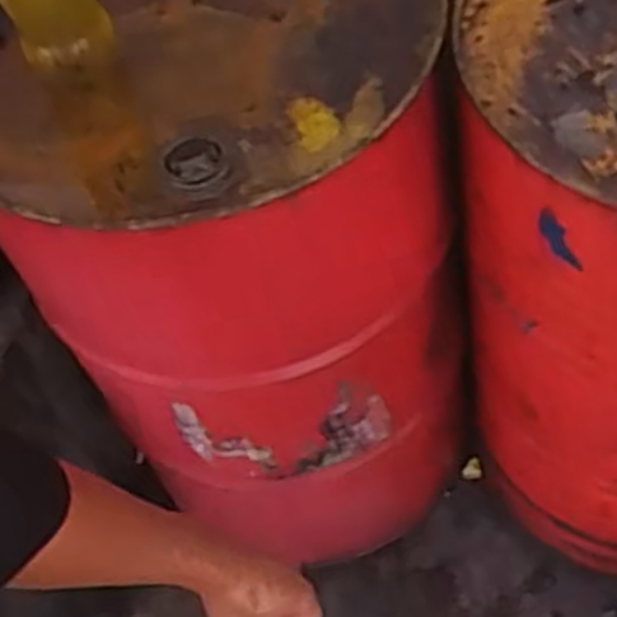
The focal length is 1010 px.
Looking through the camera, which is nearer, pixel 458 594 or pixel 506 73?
pixel 506 73

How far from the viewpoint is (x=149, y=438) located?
4.401 ft

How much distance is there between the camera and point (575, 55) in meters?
0.986

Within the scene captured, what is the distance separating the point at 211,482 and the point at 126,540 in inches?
29.36

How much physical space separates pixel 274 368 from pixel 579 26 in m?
0.496

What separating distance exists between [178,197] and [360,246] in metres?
0.179

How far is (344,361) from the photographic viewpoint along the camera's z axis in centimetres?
115.8

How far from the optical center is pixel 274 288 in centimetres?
102.9

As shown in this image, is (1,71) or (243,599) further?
(1,71)

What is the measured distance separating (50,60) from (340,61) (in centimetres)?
28.8

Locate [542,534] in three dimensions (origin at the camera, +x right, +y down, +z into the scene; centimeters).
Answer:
(35.6, 34.5, 149.8)

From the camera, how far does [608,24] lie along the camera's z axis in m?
1.006

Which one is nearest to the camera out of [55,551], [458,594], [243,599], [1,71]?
[55,551]

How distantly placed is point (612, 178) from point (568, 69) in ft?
0.483

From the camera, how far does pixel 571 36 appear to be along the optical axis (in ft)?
3.313

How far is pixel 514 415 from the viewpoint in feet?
4.293

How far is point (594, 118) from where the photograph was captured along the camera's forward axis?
940mm

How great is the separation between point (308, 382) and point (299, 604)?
1.387 feet

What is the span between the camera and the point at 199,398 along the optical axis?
120.4 cm

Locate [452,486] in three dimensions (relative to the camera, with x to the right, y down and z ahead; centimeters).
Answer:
(23.5, 29.0, 162.0)

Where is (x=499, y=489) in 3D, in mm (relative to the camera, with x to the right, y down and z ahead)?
(296, 280, 1533)

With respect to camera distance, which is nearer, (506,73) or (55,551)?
(55,551)

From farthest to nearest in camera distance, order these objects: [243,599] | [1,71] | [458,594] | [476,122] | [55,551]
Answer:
1. [458,594]
2. [1,71]
3. [476,122]
4. [243,599]
5. [55,551]
